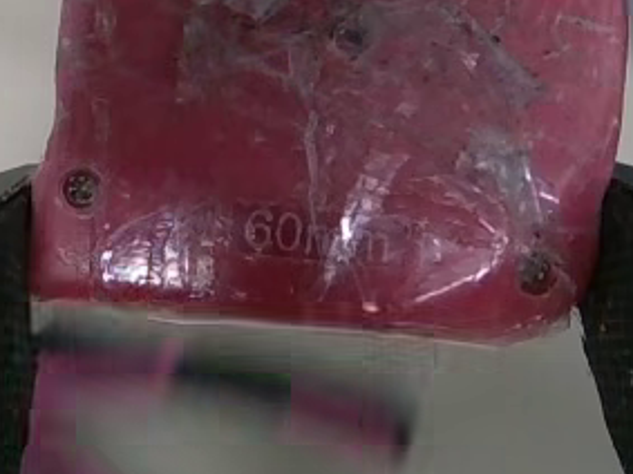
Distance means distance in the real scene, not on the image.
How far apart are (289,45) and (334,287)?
0.024 meters

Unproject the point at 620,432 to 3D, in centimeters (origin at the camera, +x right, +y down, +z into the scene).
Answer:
(3.0, 1.9, 9.3)

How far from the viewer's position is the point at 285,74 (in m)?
0.086

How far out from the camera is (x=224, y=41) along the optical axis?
0.281 ft

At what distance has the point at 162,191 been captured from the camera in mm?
86

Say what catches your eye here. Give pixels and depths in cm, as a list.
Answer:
- red tape measure (345, 32): 8.6 cm

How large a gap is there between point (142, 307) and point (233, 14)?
1.21 inches

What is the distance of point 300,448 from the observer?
209 millimetres

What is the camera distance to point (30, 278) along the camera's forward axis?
90mm

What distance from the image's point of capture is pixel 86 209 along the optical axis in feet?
0.282

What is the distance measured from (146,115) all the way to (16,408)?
0.106 ft

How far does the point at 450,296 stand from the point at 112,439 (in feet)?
0.461

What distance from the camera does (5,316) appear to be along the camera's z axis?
8.4 centimetres

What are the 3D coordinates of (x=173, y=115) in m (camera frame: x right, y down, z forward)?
(-0.014, -0.012, 0.086)

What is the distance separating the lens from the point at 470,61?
0.087 m
